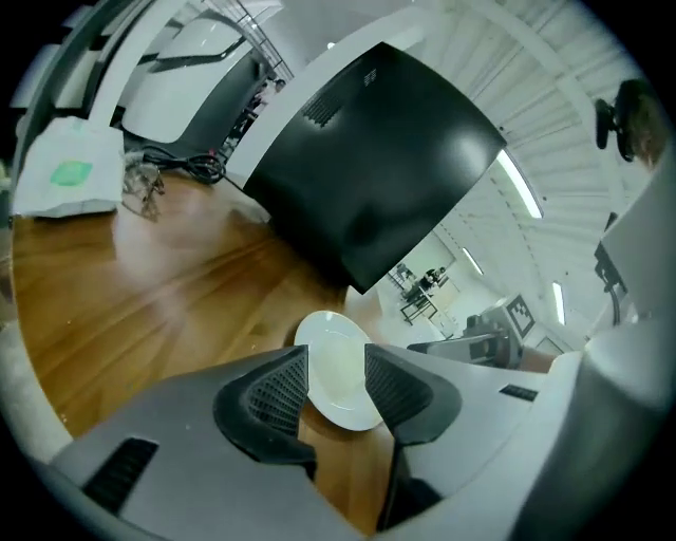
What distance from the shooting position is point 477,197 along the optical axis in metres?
3.170

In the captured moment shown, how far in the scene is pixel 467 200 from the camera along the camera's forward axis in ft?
12.152

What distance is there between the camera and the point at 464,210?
4.246 metres
